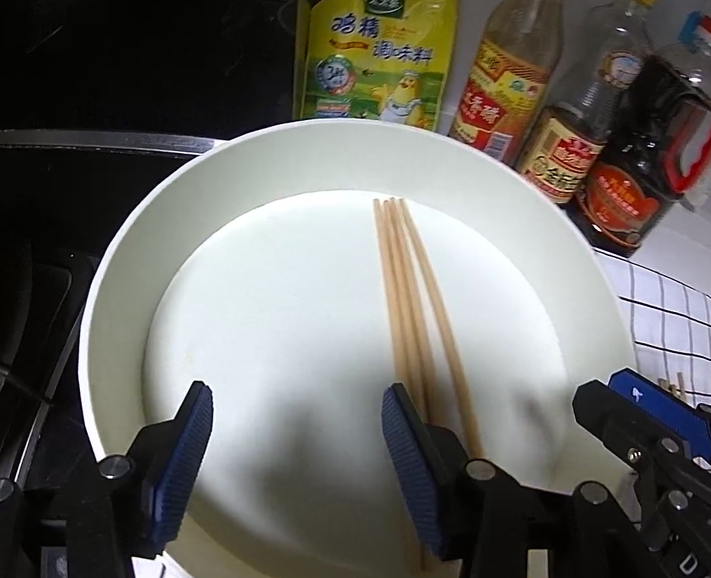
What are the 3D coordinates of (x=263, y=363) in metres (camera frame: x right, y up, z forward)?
(-0.049, -0.040, 0.212)

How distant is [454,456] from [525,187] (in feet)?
0.706

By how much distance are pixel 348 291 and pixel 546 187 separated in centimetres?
21.9

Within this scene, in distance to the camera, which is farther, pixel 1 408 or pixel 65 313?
pixel 65 313

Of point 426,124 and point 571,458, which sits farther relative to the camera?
point 426,124

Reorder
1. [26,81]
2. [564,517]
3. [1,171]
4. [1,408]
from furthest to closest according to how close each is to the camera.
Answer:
[1,171], [26,81], [1,408], [564,517]

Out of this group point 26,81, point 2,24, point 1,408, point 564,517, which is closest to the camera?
point 564,517

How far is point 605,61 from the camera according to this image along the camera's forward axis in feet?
0.746

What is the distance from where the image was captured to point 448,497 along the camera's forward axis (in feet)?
0.239

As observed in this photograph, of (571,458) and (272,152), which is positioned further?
(272,152)

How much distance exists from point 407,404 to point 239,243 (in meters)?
0.179

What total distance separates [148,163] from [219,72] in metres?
0.109

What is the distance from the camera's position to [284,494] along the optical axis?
176 mm

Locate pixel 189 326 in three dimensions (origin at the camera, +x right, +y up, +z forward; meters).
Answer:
(-0.093, -0.021, 0.215)

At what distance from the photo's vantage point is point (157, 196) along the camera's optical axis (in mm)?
192

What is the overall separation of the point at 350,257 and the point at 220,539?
182mm

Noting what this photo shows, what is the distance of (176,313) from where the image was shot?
0.217 meters

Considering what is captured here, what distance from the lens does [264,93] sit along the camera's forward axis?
290mm

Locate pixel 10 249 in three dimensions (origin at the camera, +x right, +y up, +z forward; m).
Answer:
(-0.224, 0.027, 0.193)

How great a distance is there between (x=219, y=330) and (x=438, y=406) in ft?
0.424

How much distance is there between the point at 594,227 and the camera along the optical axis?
13.40 inches

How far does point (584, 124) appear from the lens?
27.6cm

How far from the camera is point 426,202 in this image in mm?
294
